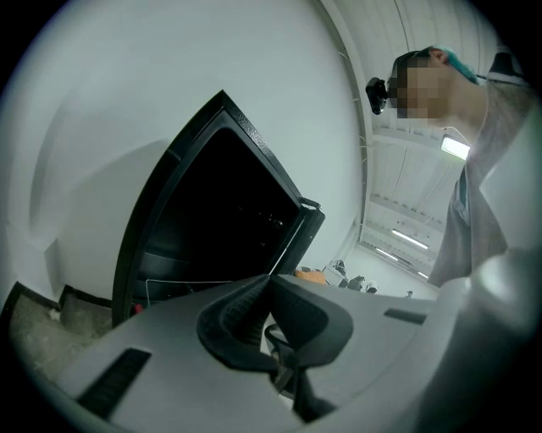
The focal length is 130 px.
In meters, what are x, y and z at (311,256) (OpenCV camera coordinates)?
(0.588, 0.607, 1.782)

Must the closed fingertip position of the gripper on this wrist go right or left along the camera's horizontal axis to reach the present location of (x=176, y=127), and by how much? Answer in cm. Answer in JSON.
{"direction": "left", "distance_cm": 35.1}

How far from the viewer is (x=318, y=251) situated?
75.46 inches

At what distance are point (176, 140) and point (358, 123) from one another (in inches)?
86.91

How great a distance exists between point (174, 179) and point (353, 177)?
2.310 m

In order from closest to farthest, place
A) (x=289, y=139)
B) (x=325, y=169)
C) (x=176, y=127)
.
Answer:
(x=176, y=127)
(x=289, y=139)
(x=325, y=169)

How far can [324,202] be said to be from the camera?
137.7 cm

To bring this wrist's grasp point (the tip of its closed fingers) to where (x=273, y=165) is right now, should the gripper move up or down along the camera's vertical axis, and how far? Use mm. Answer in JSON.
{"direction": "up", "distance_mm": 151}

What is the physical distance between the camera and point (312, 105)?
0.716 meters

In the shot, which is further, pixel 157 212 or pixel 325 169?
pixel 325 169

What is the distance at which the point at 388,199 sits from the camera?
2.520 m

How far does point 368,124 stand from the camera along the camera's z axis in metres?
1.260

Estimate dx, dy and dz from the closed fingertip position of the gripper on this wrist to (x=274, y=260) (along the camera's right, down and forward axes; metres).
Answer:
(0.003, 0.085, 0.271)

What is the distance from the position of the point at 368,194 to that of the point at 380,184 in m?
0.374

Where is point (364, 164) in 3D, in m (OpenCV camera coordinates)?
(1.820, -0.997, 2.072)

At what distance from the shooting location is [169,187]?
131mm

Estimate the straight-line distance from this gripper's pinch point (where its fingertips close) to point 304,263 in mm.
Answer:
1784

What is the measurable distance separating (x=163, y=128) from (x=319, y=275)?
7.865 feet

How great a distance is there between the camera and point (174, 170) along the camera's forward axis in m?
0.129

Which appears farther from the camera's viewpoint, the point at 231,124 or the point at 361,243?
the point at 361,243

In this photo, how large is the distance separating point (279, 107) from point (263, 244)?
712 mm

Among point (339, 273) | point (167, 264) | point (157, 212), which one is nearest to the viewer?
point (157, 212)

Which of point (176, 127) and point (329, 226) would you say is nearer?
point (176, 127)

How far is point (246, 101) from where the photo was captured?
0.461 metres

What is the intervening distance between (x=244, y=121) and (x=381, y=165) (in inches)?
111.46

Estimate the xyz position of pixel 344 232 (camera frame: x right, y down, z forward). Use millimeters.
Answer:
(1669, 383, 2678)

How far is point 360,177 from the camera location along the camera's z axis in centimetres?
213.2
